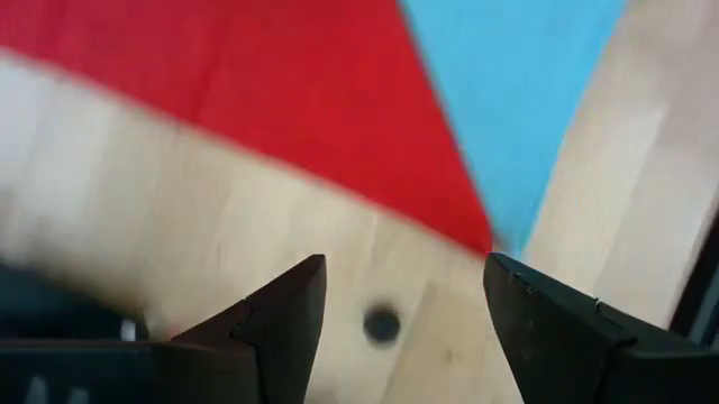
do the fingertips overshoot the blue cloth at column 517, row 77 when the gripper goes 300 mm forward? Yes or no?
yes

quick one: does the red cloth at column 258, row 101 move right or left to get to the blue cloth at column 517, row 77?
right

